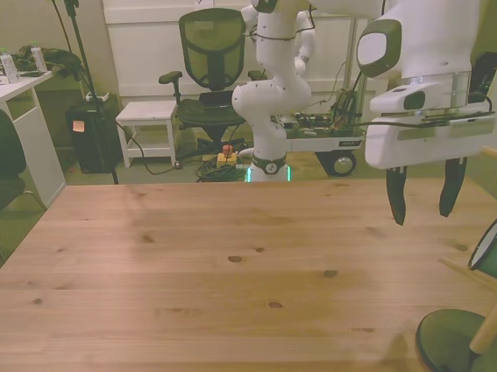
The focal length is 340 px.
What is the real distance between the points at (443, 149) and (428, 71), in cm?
12.1
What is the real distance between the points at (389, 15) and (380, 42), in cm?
4.7
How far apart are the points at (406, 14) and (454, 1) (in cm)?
6.2
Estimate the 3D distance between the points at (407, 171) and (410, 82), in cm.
13.0
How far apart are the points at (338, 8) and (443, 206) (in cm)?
42.9
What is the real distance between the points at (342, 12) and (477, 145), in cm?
36.9
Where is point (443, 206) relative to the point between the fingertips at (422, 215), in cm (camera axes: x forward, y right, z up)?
0.6, 3.7, 1.6
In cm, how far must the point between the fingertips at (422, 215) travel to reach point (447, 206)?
4.2
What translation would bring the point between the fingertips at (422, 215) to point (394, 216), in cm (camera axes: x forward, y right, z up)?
-0.4, -4.8, -0.1
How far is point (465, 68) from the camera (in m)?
0.467
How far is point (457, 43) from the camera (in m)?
0.456
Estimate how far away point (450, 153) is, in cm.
52.7
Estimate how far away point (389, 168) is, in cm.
53.6
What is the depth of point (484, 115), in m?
0.521
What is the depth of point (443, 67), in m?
0.467
